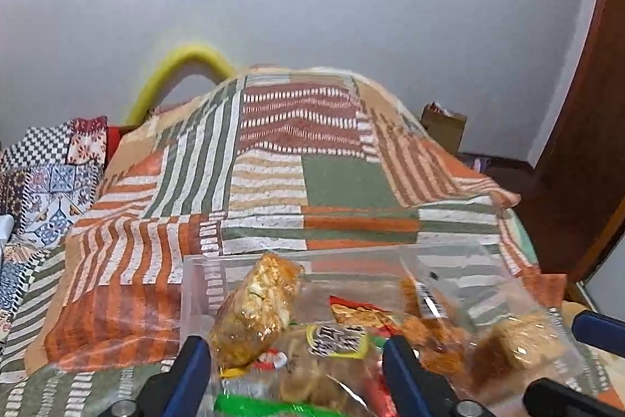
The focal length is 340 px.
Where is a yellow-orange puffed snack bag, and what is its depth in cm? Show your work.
Position in the image: (256, 308)
Edge pixels: (229, 294), (280, 336)
Apparent size = √((280 − 229)² + (336 − 294)²) = 66 px
True size ≈ 3.7 cm
Depth = focal length × true size ÷ apparent size = 340 × 3.7 ÷ 66 = 19.1 cm
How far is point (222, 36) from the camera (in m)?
1.117
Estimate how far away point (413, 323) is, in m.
0.205
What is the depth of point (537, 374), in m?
0.164
